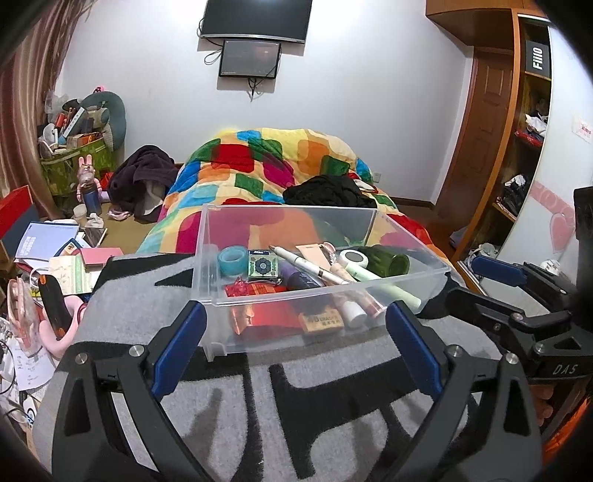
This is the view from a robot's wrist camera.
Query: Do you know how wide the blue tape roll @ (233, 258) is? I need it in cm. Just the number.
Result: 3.6
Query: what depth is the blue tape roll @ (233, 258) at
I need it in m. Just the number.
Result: 0.275
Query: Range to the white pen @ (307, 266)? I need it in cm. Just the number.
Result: 26.0
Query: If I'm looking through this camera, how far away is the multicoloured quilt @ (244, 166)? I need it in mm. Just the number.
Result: 760
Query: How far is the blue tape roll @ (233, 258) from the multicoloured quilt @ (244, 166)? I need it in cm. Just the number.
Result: 57.0
